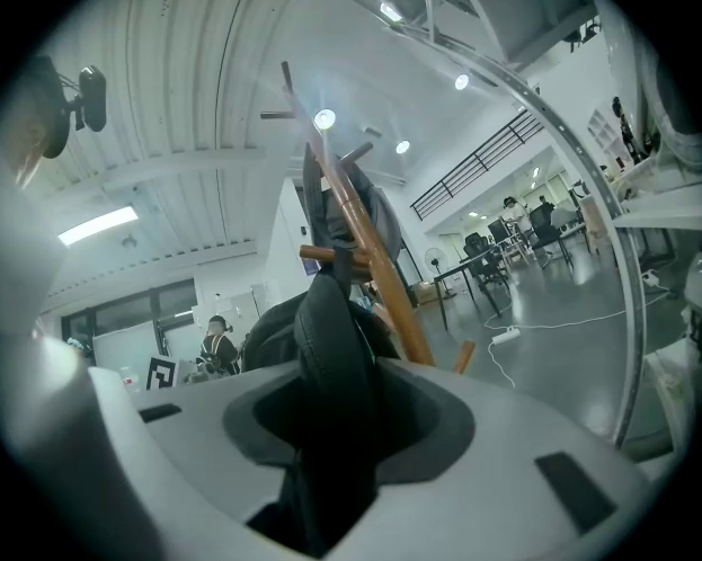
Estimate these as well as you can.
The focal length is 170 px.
Q1. Which is farther out, the point at x=482, y=159 or the point at x=246, y=179? Tell me briefly.
A1. The point at x=482, y=159.

Q2. Guess how far the rack pole @ x=376, y=278 is from the lens. No need to be exact. Tell me briefly.
A2. The depth is 0.2 metres.

Q3. Distance of the point at x=326, y=229 from the lens? No need to be exact. Tell me briefly.
A3. The camera is 0.3 metres from the point at x=326, y=229.

Q4. Compute the norm of the vector from the rack pole @ x=376, y=278 to the point at x=251, y=303. No need to be exact. Tell me briefly.
A4. Looks like 2.6 metres.

Q5. Based on this photo, what's the distance between the point at x=438, y=132 and the point at x=452, y=299? No need to be exact. Tell me briefly.
A5. I'd say 5.1 metres.

